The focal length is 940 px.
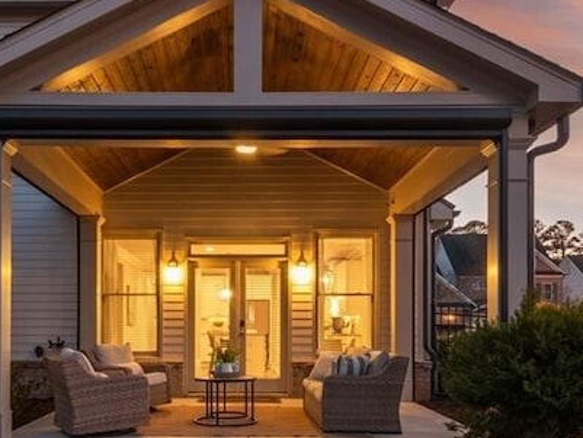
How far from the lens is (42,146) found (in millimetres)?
8997

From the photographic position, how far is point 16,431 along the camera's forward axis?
31.4 feet

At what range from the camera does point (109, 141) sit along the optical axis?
28.4ft

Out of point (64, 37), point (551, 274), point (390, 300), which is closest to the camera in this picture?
point (64, 37)

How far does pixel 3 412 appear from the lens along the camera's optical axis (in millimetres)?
8343

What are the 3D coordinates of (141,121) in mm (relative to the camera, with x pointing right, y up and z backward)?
(-1346, 875, -8418)

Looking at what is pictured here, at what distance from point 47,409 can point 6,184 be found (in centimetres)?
395

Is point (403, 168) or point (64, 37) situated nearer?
point (64, 37)

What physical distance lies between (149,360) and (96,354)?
181cm

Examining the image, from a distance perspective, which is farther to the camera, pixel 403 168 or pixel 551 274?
pixel 551 274

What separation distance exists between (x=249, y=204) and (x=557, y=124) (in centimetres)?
565

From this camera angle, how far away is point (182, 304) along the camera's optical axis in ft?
43.9

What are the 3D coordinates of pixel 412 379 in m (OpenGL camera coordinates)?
(1.64, -2.18, -13.02)

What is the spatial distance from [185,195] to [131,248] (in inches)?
43.3

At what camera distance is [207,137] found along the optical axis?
8575mm

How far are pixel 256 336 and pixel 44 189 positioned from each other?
422 centimetres

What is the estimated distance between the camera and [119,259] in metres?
13.6

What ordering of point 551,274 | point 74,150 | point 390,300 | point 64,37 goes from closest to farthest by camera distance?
1. point 64,37
2. point 74,150
3. point 390,300
4. point 551,274

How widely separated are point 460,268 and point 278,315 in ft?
110

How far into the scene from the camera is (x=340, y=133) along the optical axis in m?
8.57

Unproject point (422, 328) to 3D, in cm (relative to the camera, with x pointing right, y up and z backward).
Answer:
(183, -152, -1336)

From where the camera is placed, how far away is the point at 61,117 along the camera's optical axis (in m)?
8.37

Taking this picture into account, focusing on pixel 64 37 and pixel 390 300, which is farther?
pixel 390 300
